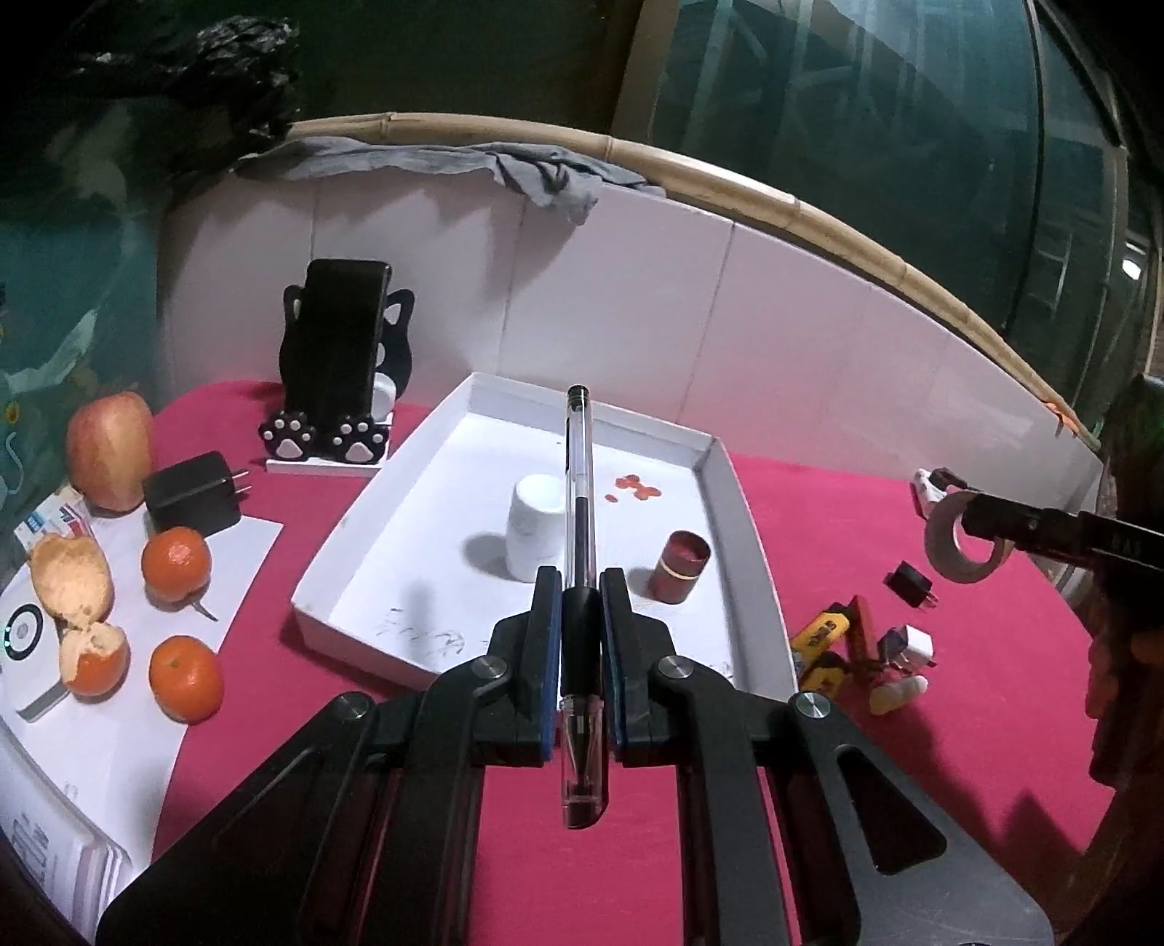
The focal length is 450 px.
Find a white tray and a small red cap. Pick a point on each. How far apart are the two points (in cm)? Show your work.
White tray: pixel (717, 466), depth: about 40.4 cm
Small red cap: pixel (681, 566), depth: about 26.1 cm
Gap in the image plane: about 9.3 cm
Depth gap = 40.4 - 26.1 = 14.3 cm
Total distance = sqrt(gap in the image plane^2 + depth gap^2) = sqrt(9.3^2 + 14.3^2) = 17.1 cm
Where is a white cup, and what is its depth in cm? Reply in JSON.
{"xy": [535, 525], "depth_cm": 24.2}
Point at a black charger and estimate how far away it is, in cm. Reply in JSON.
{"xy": [193, 492], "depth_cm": 20.0}
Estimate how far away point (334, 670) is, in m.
0.184
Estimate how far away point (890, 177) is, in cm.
49.1
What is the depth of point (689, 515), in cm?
37.2
